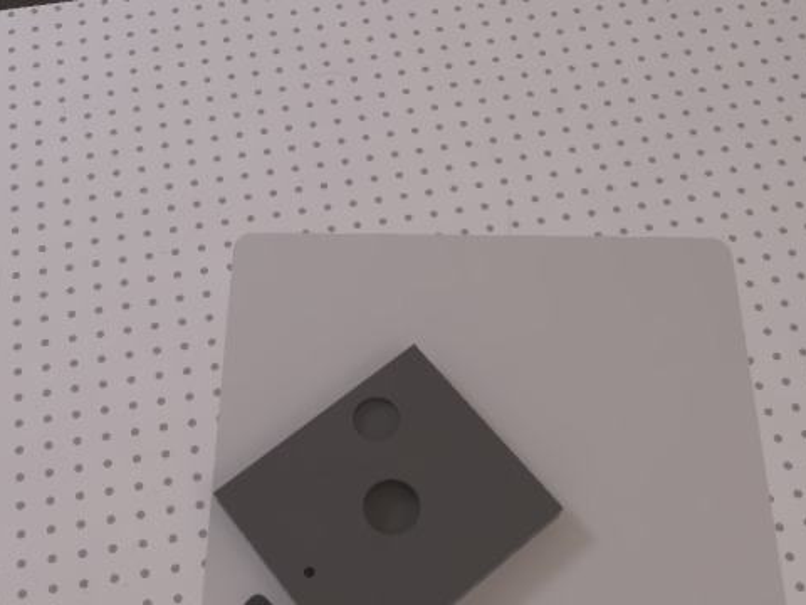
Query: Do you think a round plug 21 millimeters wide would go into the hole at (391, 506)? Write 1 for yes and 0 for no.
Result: 1
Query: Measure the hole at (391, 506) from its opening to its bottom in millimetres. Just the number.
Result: 12
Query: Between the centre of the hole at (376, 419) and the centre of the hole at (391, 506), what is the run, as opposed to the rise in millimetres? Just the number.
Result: 53
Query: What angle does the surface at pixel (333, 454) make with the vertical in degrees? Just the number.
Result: 90
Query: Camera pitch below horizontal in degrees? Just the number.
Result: 63
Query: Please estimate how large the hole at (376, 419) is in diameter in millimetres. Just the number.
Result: 27
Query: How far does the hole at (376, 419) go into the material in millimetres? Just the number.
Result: 5
